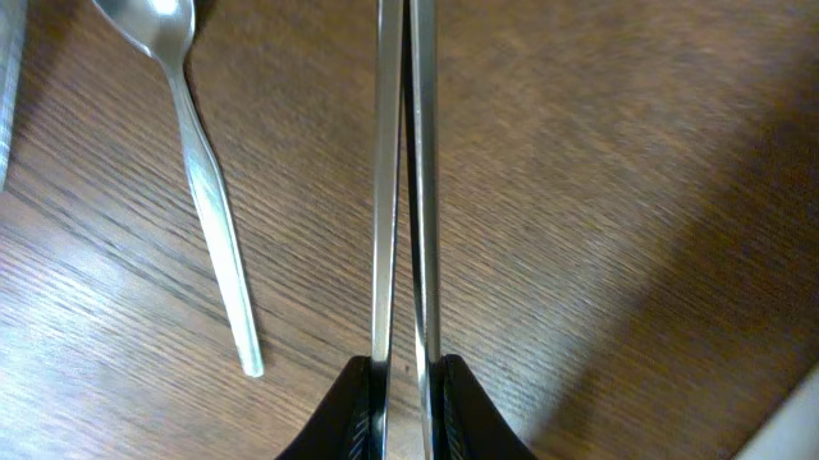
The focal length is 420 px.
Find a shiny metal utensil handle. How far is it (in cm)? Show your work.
Pixel: (200, 160)
Endpoints: (176, 69), (257, 376)
Size in the image = sqrt((257 - 176)**2 + (376 - 69)**2) = 318 px
Actual size ~ 10.0 cm
Distance = focal length * actual size / size in the image = 420 * 10.0 / 318 = 13.2 cm
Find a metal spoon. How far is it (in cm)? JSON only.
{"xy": [155, 23], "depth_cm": 11.7}
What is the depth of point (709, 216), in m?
0.123
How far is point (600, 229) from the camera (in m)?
0.125
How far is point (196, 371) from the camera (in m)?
0.143
